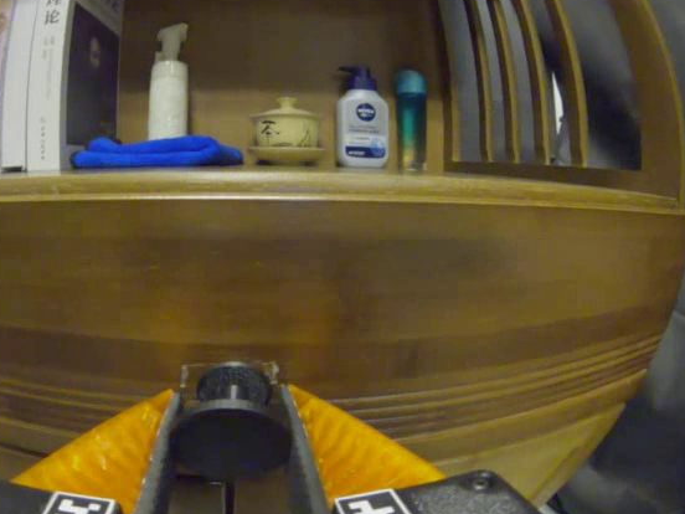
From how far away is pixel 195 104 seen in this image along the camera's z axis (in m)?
0.413

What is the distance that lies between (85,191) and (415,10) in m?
0.524

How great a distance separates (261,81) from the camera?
0.423 m

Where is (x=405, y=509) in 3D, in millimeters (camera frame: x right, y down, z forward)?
(18, 59, 66)

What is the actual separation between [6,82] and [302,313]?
349 millimetres

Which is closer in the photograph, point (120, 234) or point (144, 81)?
point (120, 234)

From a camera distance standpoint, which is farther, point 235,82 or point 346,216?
point 235,82

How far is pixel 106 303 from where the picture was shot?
4.69 inches

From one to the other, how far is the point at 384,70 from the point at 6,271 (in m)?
0.478

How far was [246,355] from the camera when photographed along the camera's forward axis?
13.8 centimetres

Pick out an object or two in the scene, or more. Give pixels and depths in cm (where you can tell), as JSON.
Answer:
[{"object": "pump bottle", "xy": [362, 124], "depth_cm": 43.1}, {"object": "countertop", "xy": [294, 183]}, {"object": "white book", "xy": [50, 75], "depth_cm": 23.7}, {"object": "drawer knob", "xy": [232, 441], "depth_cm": 9.9}, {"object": "square black-and-white coded marker", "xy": [77, 513], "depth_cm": 5.0}]

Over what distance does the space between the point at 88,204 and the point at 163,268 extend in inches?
1.38

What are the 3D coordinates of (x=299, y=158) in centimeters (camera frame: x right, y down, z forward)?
(-4.0, -11.4, 39.2)

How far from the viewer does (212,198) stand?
0.387ft

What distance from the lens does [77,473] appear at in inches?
2.77

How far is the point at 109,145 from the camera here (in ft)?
0.965

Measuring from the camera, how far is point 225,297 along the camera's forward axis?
129 mm

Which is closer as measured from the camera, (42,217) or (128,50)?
(42,217)
